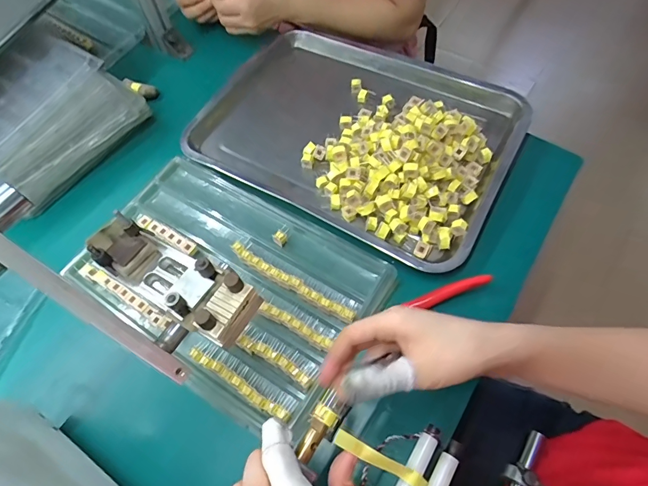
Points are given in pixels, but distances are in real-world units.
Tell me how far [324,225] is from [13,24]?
46.7cm

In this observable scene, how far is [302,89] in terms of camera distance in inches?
22.72

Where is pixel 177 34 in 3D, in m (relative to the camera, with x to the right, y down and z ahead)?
(-0.220, -0.311, 0.613)

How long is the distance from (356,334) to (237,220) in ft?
0.786

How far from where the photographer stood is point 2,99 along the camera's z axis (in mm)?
486

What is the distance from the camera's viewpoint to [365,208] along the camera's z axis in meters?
0.461

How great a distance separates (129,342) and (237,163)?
0.314m

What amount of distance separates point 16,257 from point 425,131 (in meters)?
0.412

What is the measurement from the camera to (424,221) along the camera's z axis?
442 millimetres

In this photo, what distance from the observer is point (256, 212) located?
0.489 meters

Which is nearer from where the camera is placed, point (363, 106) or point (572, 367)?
point (572, 367)

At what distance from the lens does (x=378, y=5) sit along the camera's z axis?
621mm

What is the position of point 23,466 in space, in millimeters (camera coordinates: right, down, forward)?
(-193, 143, 264)

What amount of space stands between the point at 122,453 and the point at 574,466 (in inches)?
17.42

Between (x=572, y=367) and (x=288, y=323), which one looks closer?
(x=572, y=367)

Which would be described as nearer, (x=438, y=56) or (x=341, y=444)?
(x=341, y=444)

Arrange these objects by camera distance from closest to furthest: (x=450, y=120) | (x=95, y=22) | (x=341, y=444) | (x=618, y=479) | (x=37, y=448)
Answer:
(x=341, y=444)
(x=37, y=448)
(x=618, y=479)
(x=450, y=120)
(x=95, y=22)

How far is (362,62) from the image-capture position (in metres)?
0.583

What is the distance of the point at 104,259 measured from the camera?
28.8cm

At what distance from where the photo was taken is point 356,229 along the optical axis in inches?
17.82

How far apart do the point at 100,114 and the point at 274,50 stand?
0.812ft

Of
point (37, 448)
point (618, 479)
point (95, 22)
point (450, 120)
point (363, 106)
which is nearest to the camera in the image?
point (37, 448)

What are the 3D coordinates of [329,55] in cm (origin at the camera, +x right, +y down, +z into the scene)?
(0.7, -27.5, 60.0)
